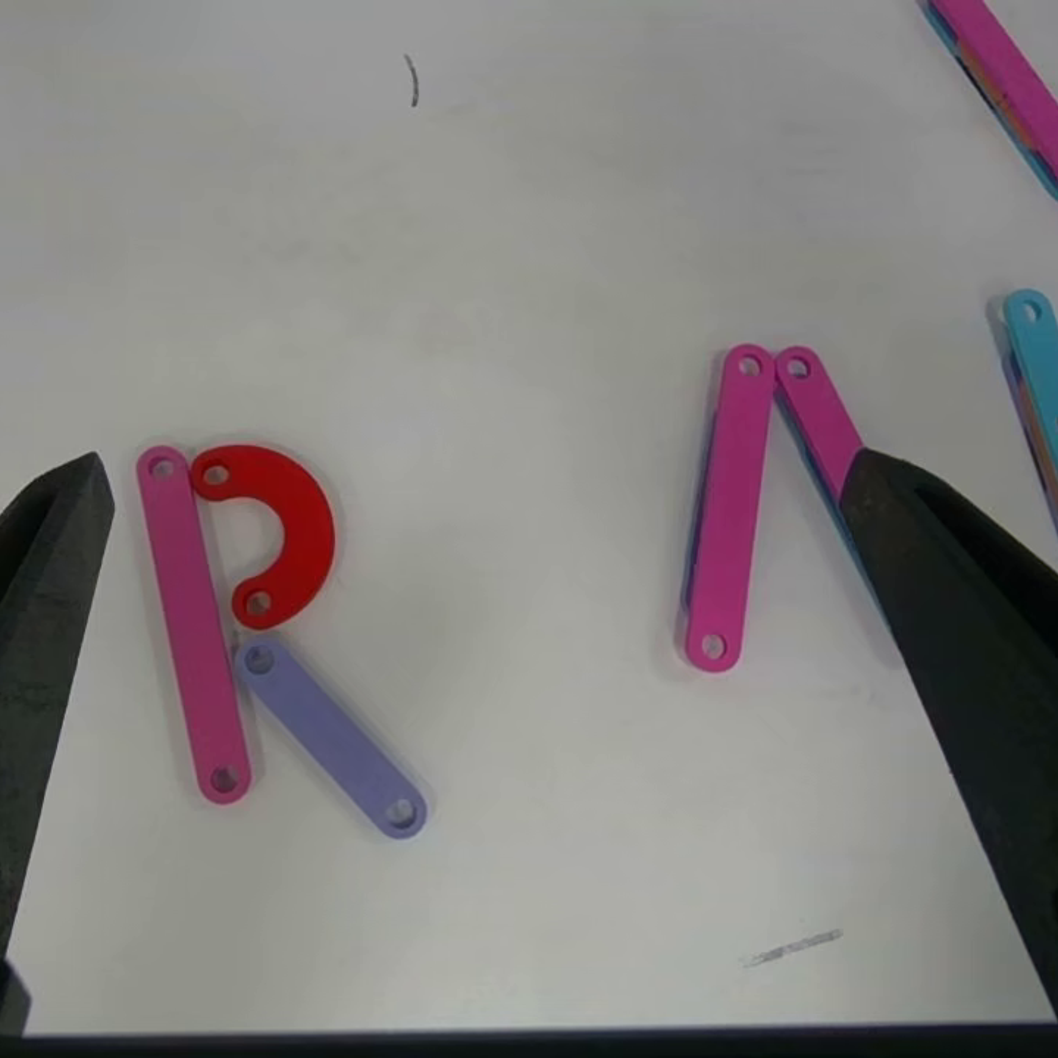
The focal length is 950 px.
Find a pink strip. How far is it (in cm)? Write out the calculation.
Position in the image: (181, 567)
Edge pixels: (159, 448), (229, 802)
Span in the image = √((229 − 159)² + (802 − 448)²) = 361 px
Physical span ≈ 13.1 cm
Distance from the camera = focal length × physical span / span in the image = 950 × 13.1 / 361 = 34.5 cm
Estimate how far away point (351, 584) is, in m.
0.35
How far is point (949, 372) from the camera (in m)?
0.40
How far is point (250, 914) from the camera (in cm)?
31.5
